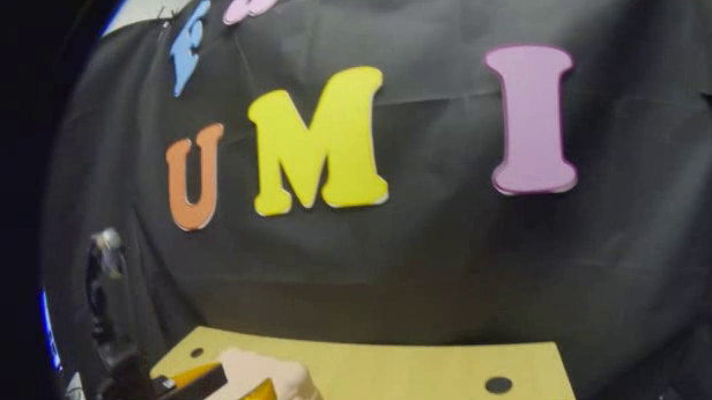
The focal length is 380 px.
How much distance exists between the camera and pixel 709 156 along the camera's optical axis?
0.590 metres

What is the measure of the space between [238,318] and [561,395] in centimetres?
88.9

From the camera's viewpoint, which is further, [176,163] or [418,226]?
[176,163]

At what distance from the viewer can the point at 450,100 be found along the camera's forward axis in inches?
29.09

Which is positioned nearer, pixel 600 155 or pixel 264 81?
pixel 600 155

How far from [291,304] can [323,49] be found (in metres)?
0.713

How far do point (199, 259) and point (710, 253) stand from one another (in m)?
1.381

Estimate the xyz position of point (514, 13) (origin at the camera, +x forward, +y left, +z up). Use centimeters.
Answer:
(67.7, -28.2, 47.5)

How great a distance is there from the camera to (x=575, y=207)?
2.266 ft

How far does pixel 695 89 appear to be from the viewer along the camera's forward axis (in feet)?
1.939

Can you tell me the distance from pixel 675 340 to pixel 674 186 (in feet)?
1.543

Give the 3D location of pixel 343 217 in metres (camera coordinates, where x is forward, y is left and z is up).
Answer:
(0.863, 0.027, -0.043)

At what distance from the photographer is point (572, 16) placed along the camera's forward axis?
2.074ft

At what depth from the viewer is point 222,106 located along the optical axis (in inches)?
38.20

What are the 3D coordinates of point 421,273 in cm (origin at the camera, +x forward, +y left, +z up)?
(81.3, -14.3, -18.1)

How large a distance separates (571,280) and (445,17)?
0.715 m

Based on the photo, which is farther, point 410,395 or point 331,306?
point 331,306

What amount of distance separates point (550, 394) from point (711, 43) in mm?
1023

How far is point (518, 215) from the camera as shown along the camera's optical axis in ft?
2.385

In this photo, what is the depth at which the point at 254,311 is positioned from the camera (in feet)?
3.306

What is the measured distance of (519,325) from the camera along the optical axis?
0.759 meters
